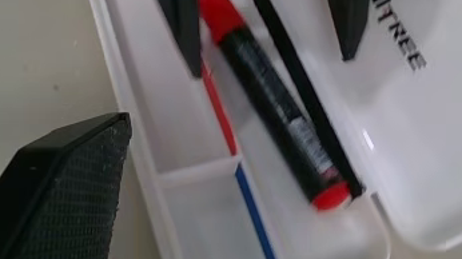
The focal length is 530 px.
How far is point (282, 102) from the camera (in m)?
0.238
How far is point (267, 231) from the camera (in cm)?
21.1
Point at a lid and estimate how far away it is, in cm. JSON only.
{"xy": [449, 48], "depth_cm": 20.7}
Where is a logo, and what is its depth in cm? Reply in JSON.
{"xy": [379, 0], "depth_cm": 23.2}
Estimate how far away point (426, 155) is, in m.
0.213
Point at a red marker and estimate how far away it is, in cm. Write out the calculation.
Position in the image: (321, 180)
Edge pixels: (254, 107), (285, 88)
Size in pixels = √((285 - 254)² + (107 - 88)²) = 36 px
True size ≈ 1.6 cm
Depth = focal length · true size / size in pixels = 530 · 1.6 / 36 = 23.6 cm
